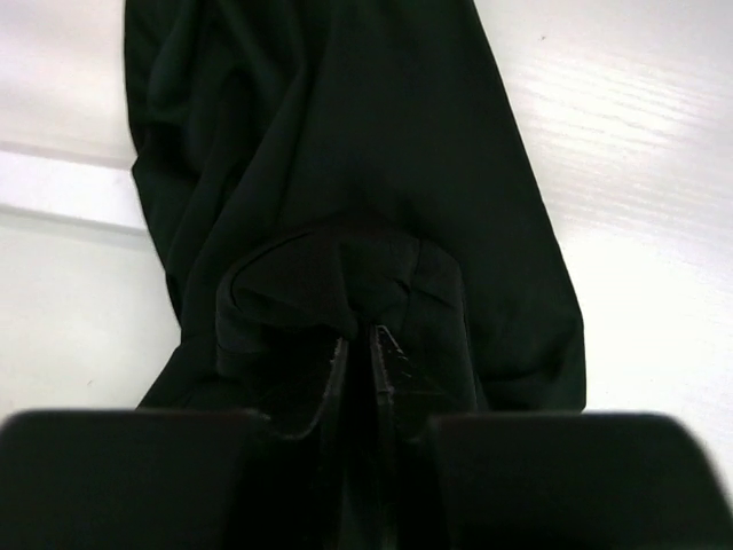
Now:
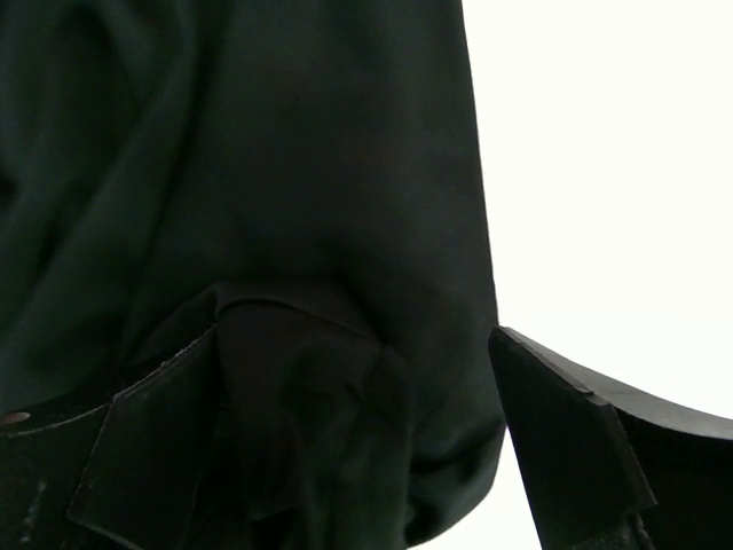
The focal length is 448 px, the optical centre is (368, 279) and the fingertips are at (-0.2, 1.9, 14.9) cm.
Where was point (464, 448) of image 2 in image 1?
[546, 355]
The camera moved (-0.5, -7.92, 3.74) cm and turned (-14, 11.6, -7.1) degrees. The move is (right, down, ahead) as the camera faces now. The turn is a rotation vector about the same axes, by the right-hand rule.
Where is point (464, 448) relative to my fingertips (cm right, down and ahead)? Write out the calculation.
Same point in image 1: (546, 355)
Lens distortion: small
Without the rotation = (546, 355) rotated by (14, -11.6, 7.1) degrees = (442, 258)
Disparity in y = 258 - 448 = -190 px
Pixels from centre = 258 - 279 = -21 px
Depth = (focal length * move down - pixels from centre * move ahead) / disparity = (448 * (-7.92) - (-21) * 3.74) / (-190) = (-3548.16 - (-78.54)) / (-190) = -3469.62 / (-190) = 18.3 cm
Right of the camera = (x - centre x) * depth / focal length = (464 - 368) * 18.3 / 448 = 3.9 cm
Down from the camera = (y - centre y) * depth / focal length = (448 - 279) * 18.3 / 448 = 6.9 cm
From the fingertips = (right, down, depth) - fingertips = (3.9, 6.9, 18.3) - (-0.2, 1.9, 14.9) = (4.1, 5.0, 3.4) cm
Between the fingers? no
